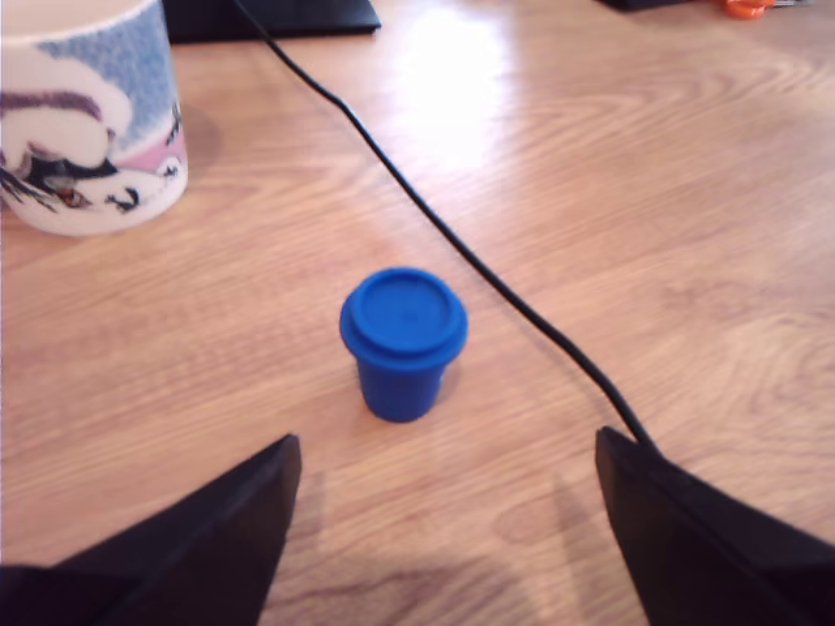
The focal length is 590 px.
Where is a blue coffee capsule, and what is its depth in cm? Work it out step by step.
Pixel: (403, 338)
Opposite edges: (357, 360), (467, 320)
Apparent size = sqrt((467 - 357)^2 + (360 - 320)^2) = 117 px
Real size: about 3.2 cm
Distance from the camera = focal length * real size / apparent size = 590 * 3.2 / 117 = 16.1 cm
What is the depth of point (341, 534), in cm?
16.2
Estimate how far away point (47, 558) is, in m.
0.151
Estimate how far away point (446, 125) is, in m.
0.313
